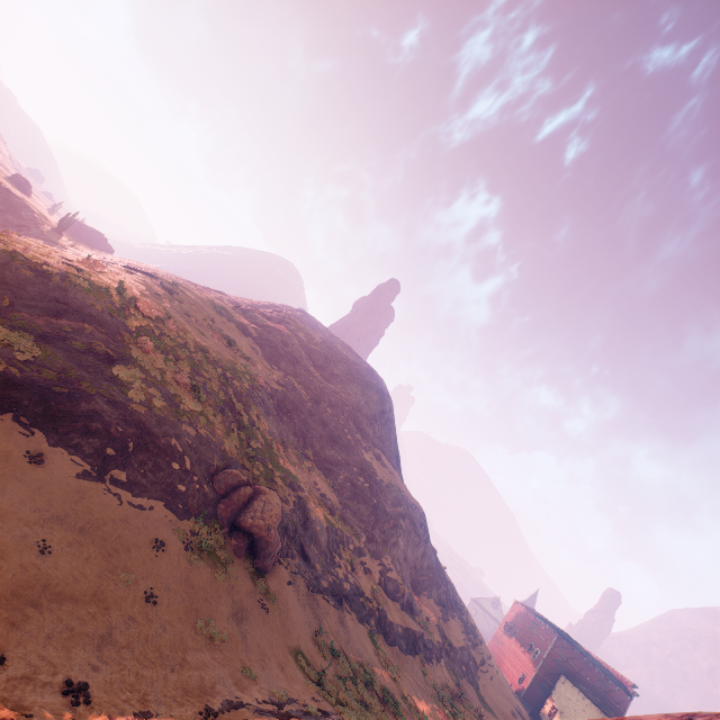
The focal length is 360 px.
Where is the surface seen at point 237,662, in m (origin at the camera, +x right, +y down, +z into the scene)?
(-4.29, 10.62, 12.66)

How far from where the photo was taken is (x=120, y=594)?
1120 cm

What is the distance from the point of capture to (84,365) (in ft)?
55.8

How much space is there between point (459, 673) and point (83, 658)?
3922 cm

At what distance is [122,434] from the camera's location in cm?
1611

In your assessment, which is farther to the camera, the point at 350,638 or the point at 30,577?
the point at 350,638

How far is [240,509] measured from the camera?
19391 millimetres

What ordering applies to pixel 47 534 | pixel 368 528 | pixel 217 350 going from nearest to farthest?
pixel 47 534 → pixel 217 350 → pixel 368 528

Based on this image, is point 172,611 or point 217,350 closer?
point 172,611

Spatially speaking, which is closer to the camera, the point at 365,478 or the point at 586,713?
the point at 365,478

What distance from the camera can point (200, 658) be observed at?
11.5m

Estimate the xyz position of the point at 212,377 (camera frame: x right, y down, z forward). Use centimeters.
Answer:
(-1074, 127, 2612)

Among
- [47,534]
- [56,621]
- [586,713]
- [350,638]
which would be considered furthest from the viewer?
[586,713]

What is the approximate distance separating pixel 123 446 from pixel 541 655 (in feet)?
218

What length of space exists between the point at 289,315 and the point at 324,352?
11140mm

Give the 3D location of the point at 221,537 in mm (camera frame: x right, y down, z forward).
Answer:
(-6881, 8775, 17828)

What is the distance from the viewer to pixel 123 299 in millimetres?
22531

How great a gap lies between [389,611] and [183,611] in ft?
70.0

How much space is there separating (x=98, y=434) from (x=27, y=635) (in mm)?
8631

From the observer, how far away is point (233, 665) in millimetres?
12281

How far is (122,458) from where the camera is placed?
51.1 feet

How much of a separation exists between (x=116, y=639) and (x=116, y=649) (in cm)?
34

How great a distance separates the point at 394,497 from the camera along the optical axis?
41.8 metres
